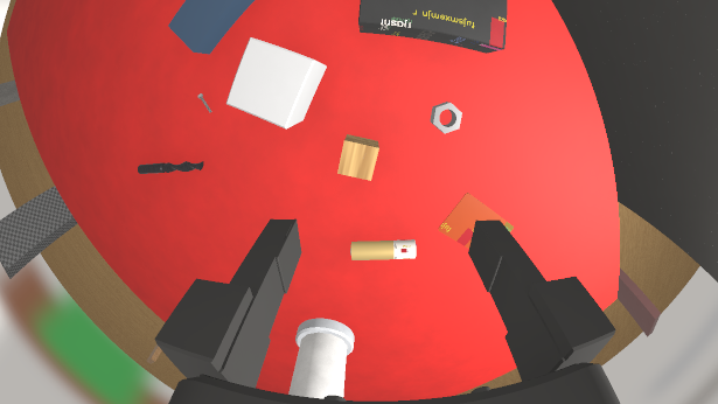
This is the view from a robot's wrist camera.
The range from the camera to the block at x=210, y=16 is 165 millimeters.
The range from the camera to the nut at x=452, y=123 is 223 millimeters.
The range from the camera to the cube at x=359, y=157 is 218 millimeters.
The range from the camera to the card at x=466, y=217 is 271 millimeters.
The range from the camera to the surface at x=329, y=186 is 263 millimeters.
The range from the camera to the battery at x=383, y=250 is 270 millimeters.
